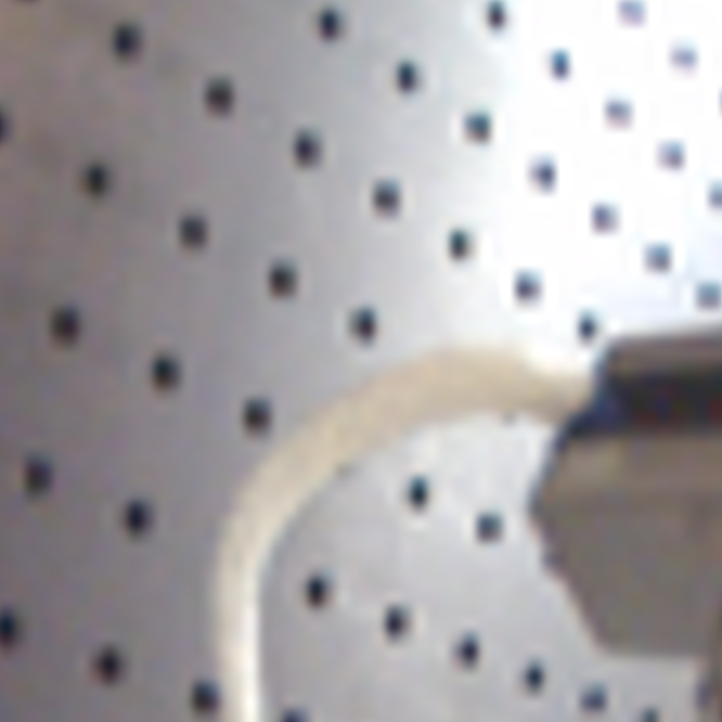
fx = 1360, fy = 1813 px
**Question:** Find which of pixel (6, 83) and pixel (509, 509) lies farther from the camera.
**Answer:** Pixel (509, 509)

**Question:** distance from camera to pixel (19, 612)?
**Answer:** Approx. 27.1 cm

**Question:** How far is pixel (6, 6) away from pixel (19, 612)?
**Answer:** Approx. 9.4 cm

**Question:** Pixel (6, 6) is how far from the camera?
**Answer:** Approx. 27.1 cm

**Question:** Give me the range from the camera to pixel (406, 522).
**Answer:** Approx. 33.1 cm

